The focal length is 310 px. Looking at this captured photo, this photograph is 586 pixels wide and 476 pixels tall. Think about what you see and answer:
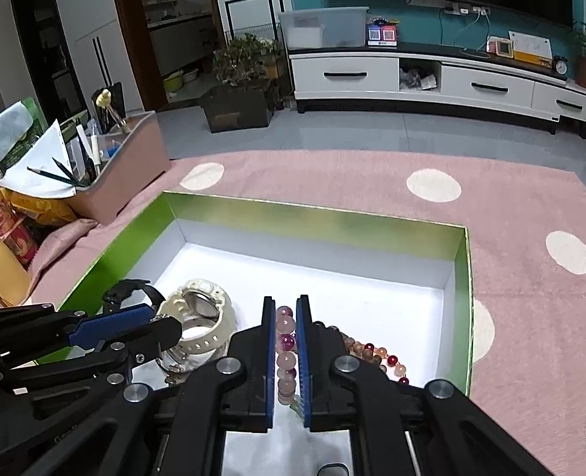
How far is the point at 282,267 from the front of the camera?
0.942 ft

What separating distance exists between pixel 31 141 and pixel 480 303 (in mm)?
777

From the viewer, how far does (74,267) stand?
329mm

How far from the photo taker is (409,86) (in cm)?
148.2

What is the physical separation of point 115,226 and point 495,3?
2.12m

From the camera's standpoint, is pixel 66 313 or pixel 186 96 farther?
pixel 186 96

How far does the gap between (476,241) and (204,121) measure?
2.01 m

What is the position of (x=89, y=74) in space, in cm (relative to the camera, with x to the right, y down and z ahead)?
(-193.7, -153.6, 212.2)

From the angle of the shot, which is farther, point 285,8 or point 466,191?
point 285,8

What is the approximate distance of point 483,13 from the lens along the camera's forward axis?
1.19m

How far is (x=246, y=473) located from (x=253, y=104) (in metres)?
1.70

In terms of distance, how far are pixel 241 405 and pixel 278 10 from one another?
6.844 feet

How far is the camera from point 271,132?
5.259 feet

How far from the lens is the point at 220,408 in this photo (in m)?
0.07

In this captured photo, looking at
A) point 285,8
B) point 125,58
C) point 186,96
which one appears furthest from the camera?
point 186,96

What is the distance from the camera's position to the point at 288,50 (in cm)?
148.9

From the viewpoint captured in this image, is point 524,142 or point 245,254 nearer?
point 245,254

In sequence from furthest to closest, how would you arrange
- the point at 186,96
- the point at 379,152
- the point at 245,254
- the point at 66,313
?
the point at 186,96
the point at 379,152
the point at 245,254
the point at 66,313

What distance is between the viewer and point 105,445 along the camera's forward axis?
0.157 ft

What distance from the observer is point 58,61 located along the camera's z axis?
254.5 centimetres

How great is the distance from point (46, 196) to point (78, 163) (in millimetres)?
81

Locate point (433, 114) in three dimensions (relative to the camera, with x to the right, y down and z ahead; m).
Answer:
(0.822, -0.712, 1.550)

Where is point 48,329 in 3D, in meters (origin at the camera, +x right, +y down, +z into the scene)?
(-0.131, 0.051, 0.121)
